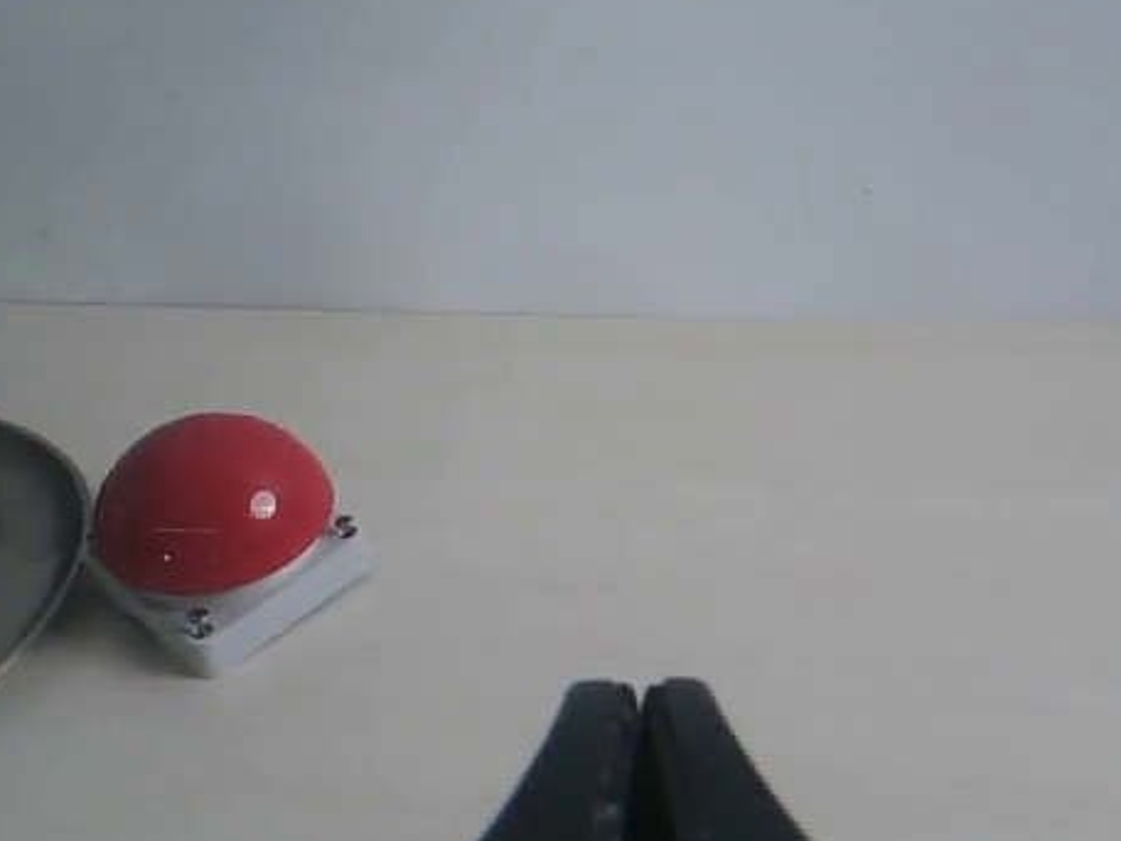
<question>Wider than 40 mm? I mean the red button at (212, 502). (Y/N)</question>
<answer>Y.</answer>
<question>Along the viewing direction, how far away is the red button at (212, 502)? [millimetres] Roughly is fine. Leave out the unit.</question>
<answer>460</answer>
